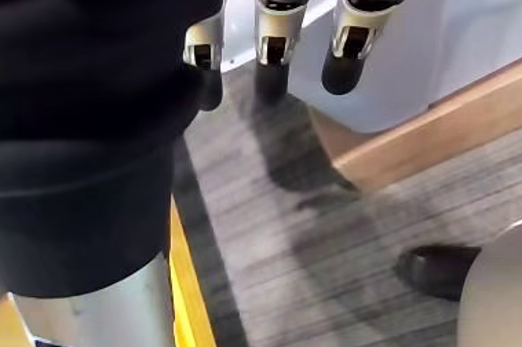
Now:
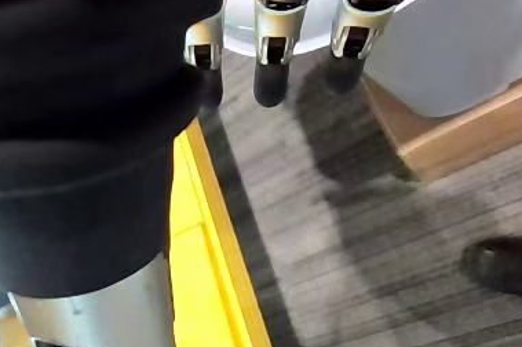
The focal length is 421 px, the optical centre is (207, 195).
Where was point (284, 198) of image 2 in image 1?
[238, 205]
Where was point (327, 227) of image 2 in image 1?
[277, 233]
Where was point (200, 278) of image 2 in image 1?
hidden
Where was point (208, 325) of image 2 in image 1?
hidden
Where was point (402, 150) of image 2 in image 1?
[337, 163]
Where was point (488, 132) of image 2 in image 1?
[416, 148]
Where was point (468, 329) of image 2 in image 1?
[403, 331]
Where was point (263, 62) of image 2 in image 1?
on the gripper
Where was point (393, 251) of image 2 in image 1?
[337, 256]
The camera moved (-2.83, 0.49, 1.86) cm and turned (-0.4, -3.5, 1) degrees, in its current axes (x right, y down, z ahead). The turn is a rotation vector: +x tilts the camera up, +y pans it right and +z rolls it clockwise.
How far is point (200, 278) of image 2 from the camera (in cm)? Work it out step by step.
Same point in image 1: hidden, so can't triangulate
Estimated depth ≈ 49.4 cm
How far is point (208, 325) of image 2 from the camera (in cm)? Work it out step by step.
Same point in image 1: hidden, so can't triangulate
Estimated depth ≈ 48.1 cm
